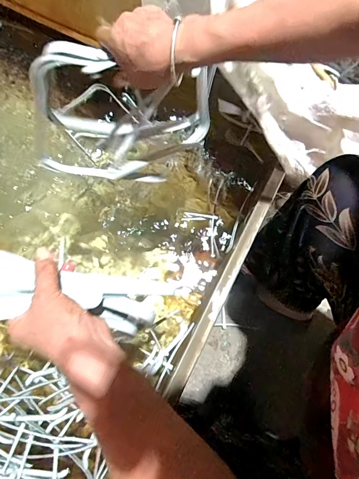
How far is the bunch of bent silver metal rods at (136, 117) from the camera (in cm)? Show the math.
Opposite edges: (29, 76), (213, 76)
Actual size ≈ 26.1 cm
Size in pixels = 213 − 29 = 184 px
Focal length ≈ 310 px
Depth = focal length × actual size ÷ size in pixels = 310 × 26.1 ÷ 184 = 44.0 cm
